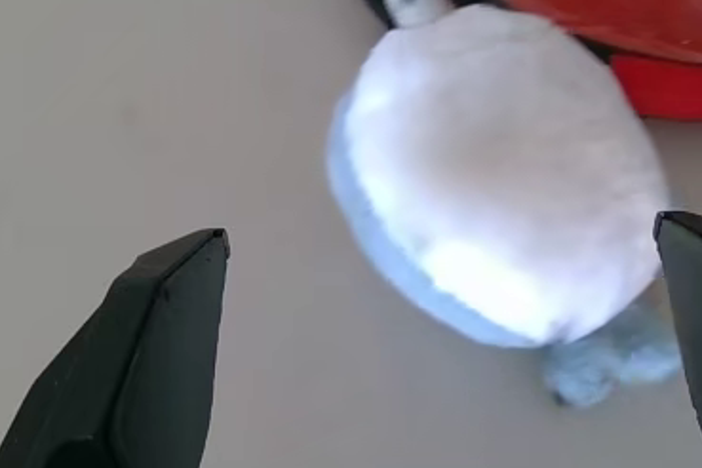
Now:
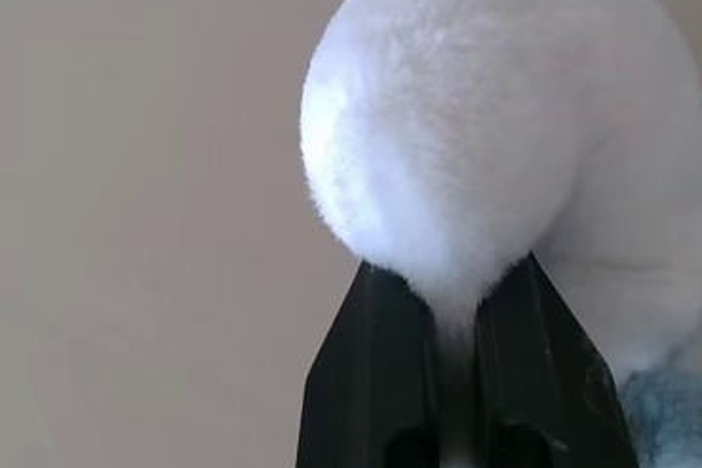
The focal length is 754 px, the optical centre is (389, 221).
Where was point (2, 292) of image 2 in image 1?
out of view
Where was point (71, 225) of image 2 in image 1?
out of view
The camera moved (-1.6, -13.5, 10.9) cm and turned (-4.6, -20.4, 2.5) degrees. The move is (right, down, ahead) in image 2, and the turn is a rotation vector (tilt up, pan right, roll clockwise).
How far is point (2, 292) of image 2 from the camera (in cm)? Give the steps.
Match in image 1: out of view, so can't triangulate
Estimated depth ≈ 21.1 cm
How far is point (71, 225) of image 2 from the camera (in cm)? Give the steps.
Match in image 1: out of view, so can't triangulate
Estimated depth ≈ 21.8 cm
